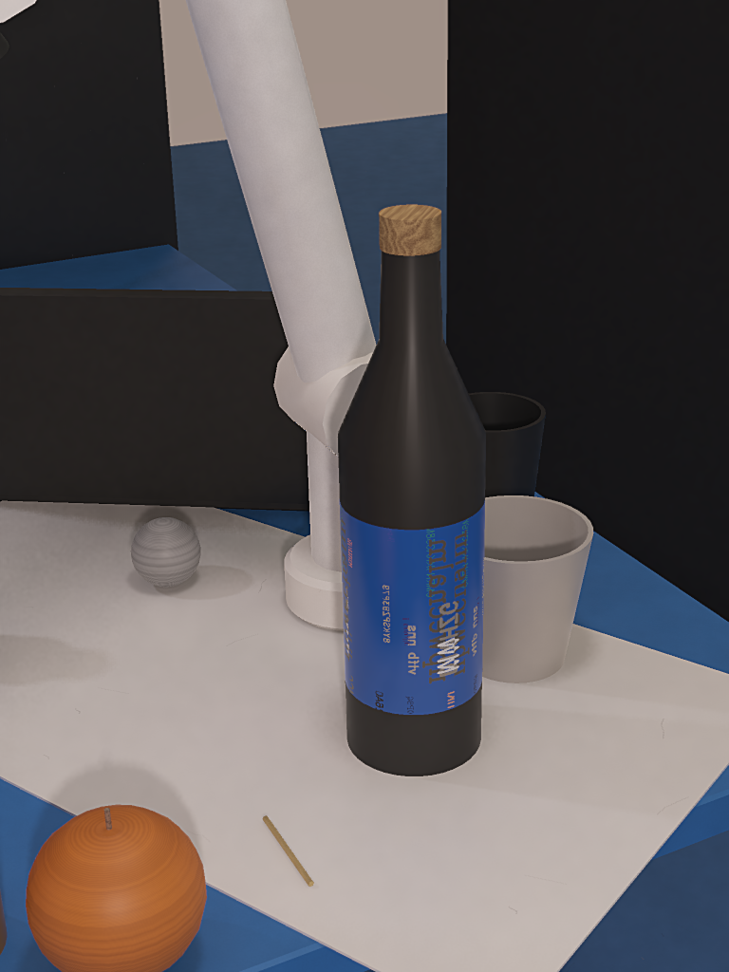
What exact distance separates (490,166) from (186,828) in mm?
1801

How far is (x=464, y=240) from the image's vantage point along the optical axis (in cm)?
250.2

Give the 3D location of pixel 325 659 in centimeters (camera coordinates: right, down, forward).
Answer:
(-2.4, 10.7, 89.2)

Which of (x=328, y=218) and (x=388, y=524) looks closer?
(x=388, y=524)

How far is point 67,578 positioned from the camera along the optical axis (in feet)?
3.261

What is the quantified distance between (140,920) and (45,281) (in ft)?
3.748

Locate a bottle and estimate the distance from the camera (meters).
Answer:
[412, 525], 0.717 meters

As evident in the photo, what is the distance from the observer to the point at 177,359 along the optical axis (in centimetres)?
98.2

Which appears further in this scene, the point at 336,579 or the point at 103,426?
the point at 103,426

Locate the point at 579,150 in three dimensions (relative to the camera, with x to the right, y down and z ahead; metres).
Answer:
(0.320, -0.499, 2.143)

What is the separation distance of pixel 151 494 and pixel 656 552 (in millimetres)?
1254

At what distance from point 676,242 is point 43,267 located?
2.831 feet

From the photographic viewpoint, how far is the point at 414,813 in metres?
0.753

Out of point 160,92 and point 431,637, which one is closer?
point 431,637

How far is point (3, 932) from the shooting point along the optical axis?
2.198 feet

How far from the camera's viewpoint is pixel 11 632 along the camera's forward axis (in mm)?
929

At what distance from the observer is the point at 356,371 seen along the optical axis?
2.789 ft

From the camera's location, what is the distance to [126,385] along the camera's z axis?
1.006 meters
